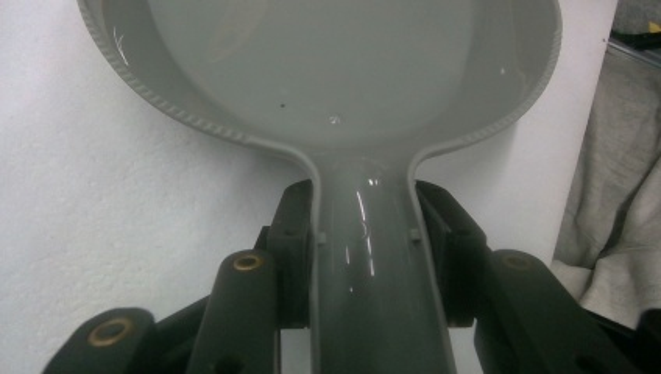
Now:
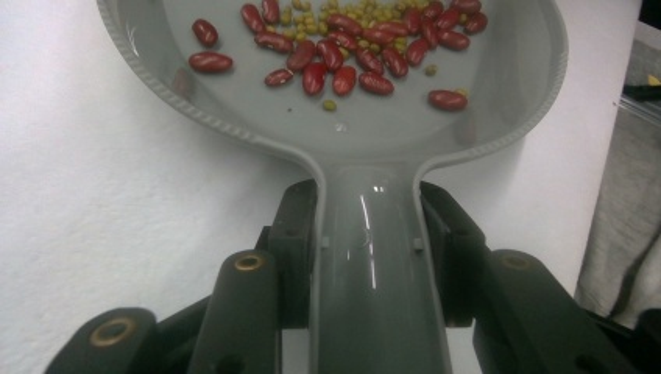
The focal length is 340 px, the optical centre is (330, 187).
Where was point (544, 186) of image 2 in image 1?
[536, 117]
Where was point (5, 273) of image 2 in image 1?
[72, 209]
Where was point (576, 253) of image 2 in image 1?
[564, 174]
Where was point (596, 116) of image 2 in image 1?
[585, 51]
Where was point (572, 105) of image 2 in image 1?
[563, 42]
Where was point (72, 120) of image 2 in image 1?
[106, 79]
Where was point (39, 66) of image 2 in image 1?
[70, 32]
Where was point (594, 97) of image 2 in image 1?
[584, 34]
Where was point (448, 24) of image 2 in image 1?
out of view
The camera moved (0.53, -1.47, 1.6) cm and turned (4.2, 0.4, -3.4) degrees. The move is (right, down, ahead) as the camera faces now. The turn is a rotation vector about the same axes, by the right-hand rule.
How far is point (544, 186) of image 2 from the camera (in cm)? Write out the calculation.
In image 1: (536, 117)
Lens distortion: small
Without the rotation = (536, 117) rotated by (-4.2, -0.4, 3.4) degrees = (534, 155)
Shift in y = 155 - 186 = -31 px
Pixels from centre = 155 - 187 = -32 px
Depth = (focal length · move down - pixels from centre · move ahead) / shift = (340 · (-1.47) - (-32) · 1.6) / (-31) = (-499.8 - (-51.2)) / (-31) = -448.6 / (-31) = 14.5 cm
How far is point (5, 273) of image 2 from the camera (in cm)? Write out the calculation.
In image 1: (72, 209)
Lens distortion: small
Without the rotation = (72, 209) rotated by (-4.2, -0.4, 3.4) degrees = (65, 219)
Shift in x = 65 - 5 = 60 px
Pixels from centre = 65 - 330 = -265 px
Depth = (focal length · move right - pixels from centre · move ahead) / shift = (340 · 0.53 - (-265) · 1.6) / 60 = (180.2 - (-424)) / 60 = 604.2 / 60 = 10.1 cm
